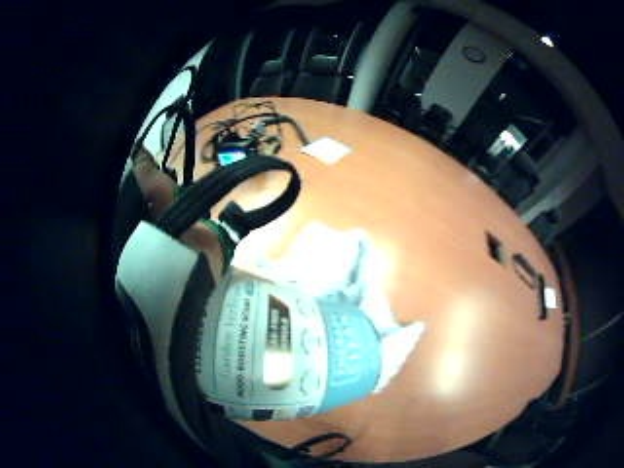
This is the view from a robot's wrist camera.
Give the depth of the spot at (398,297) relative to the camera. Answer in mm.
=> Around 204 mm.
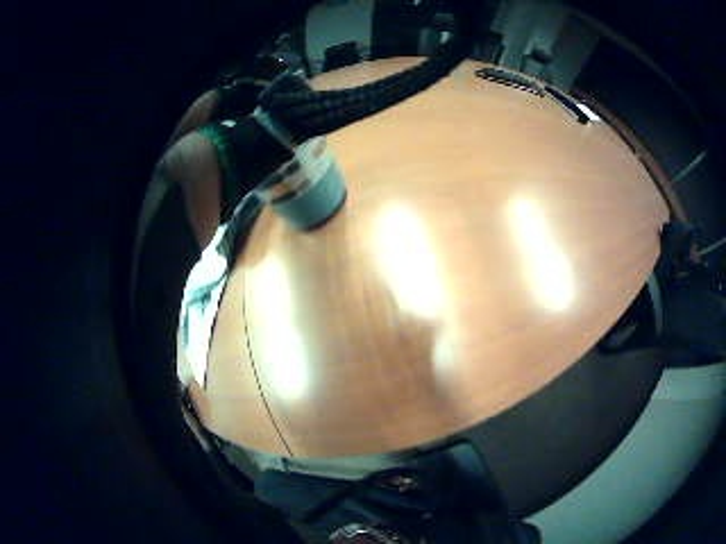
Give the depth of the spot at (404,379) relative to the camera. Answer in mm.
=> Around 141 mm.
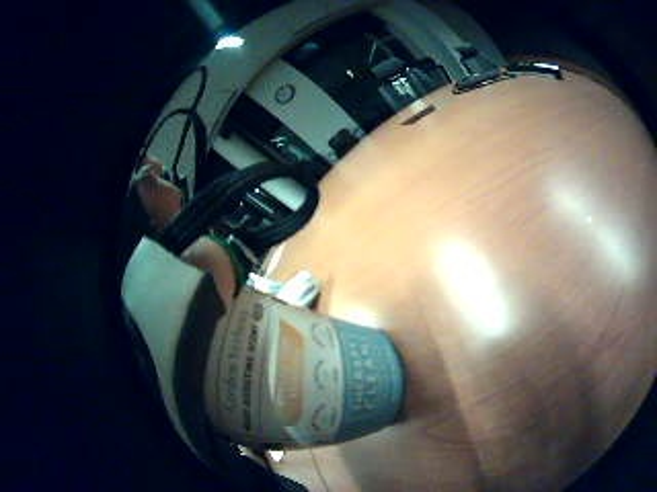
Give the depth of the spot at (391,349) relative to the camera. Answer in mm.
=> Around 89 mm.
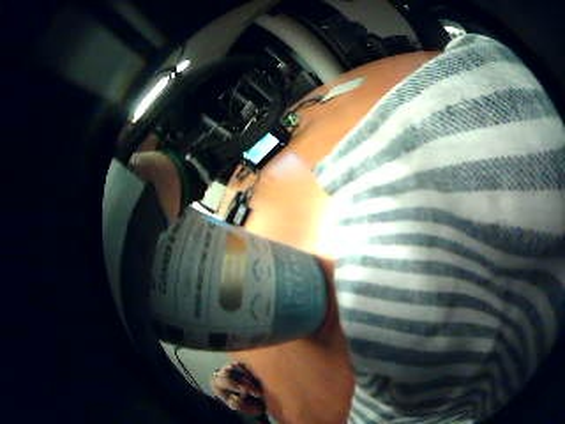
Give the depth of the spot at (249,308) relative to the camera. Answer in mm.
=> Around 41 mm.
